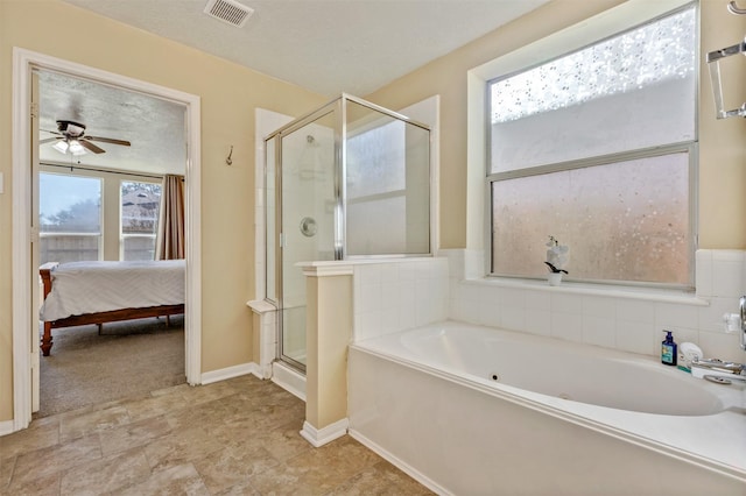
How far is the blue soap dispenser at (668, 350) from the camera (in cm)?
152.1
